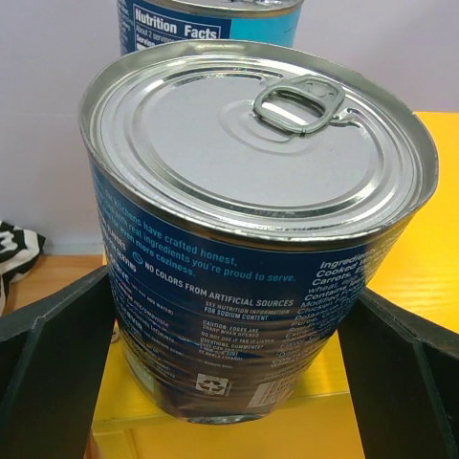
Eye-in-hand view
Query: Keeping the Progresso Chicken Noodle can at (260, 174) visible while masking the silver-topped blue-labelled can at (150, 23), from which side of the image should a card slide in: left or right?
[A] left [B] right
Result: A
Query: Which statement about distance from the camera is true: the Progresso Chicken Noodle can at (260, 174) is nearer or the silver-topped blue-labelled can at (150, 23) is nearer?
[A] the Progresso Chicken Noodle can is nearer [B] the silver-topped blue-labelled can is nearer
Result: A
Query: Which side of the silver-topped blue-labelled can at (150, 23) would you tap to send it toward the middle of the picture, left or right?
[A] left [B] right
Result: A
